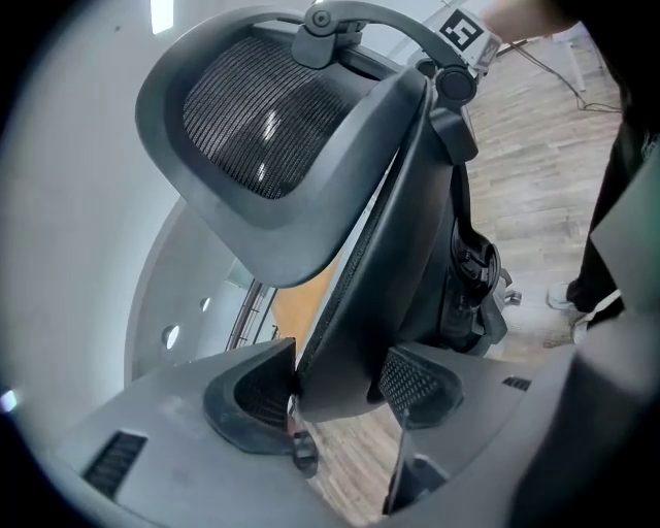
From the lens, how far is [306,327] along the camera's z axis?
0.780m
